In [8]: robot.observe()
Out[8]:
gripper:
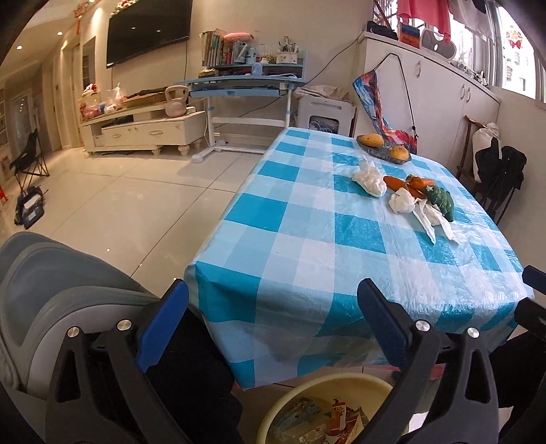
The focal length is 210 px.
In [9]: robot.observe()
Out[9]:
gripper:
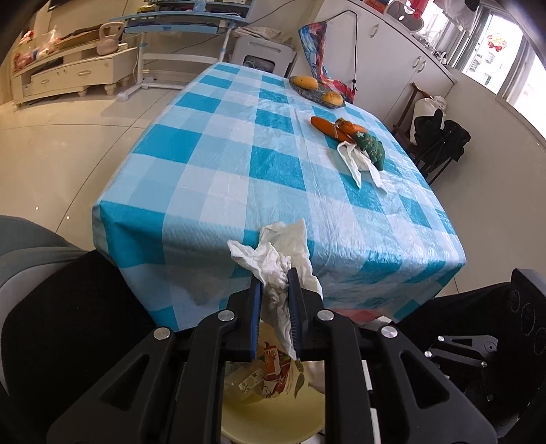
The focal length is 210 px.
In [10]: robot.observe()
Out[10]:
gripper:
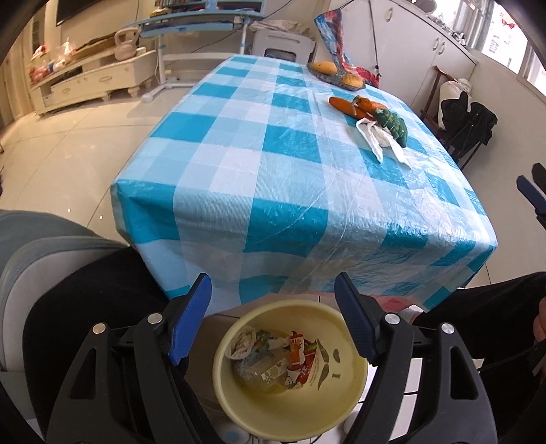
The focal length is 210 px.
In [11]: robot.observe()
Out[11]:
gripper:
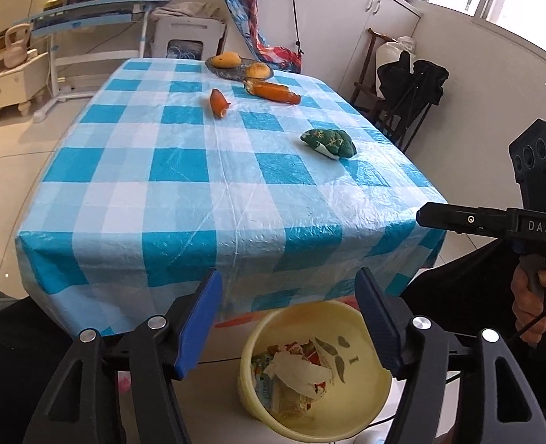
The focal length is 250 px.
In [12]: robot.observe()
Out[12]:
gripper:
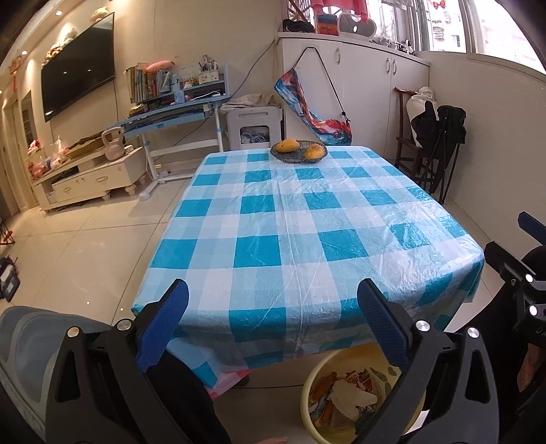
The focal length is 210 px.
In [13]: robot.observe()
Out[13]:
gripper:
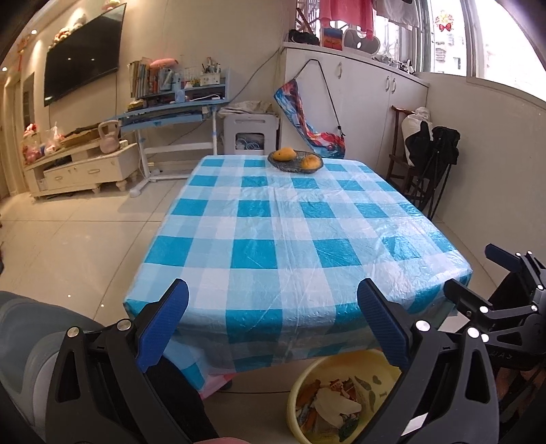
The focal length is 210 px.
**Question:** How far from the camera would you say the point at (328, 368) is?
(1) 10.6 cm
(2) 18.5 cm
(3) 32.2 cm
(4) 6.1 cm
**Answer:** 3

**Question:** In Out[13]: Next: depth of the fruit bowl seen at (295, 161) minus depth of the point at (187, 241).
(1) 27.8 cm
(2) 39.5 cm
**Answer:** 1

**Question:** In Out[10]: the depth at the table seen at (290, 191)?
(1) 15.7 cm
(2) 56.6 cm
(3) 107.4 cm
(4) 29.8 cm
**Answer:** 1

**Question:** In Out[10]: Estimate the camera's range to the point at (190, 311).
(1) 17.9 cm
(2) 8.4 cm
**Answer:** 2

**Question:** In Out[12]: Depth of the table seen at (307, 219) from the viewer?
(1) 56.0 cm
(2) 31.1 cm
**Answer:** 2

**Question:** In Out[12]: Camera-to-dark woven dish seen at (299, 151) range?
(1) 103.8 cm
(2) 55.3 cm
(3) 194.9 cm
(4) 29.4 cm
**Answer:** 2

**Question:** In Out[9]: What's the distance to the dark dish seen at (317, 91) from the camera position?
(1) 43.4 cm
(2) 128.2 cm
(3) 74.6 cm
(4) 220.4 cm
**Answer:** 1

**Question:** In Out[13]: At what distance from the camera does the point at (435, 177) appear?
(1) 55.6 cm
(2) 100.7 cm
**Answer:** 2

